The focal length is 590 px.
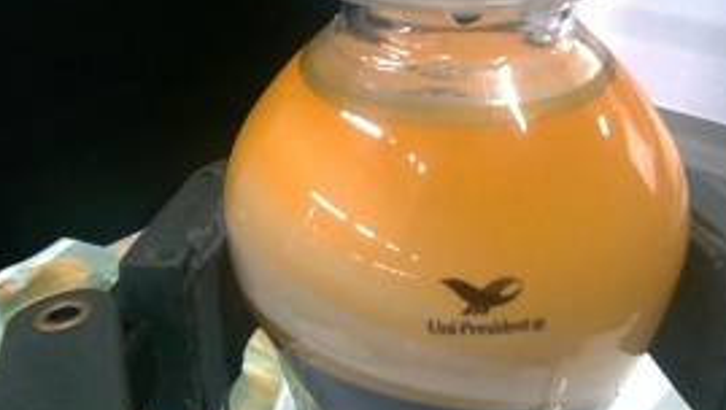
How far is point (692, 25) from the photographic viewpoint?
1494 mm

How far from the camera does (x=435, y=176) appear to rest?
0.205 ft

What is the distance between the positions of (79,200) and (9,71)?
29.6 cm

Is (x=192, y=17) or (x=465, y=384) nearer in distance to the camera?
(x=465, y=384)

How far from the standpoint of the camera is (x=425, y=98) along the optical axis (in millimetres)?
64

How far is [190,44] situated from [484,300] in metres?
1.278

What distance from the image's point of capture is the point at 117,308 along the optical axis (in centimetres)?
6.9

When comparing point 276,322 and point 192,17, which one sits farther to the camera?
point 192,17

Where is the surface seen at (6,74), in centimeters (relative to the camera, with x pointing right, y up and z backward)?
(-63.9, 23.6, -106.2)

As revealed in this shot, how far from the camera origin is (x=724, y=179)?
4.907 ft

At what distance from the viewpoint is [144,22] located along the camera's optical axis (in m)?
1.160

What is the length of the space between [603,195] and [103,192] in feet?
4.362

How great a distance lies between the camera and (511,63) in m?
0.063

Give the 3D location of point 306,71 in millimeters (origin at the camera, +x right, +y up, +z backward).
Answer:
(-7, 17, -74)

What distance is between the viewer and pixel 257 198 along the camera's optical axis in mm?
73

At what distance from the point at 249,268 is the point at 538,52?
0.143ft

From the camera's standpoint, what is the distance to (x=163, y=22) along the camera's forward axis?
1.180 m

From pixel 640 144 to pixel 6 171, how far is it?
1.277 m

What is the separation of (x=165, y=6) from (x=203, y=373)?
1.227m

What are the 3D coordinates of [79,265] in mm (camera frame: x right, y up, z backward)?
(-191, -40, -408)

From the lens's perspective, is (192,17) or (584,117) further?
(192,17)
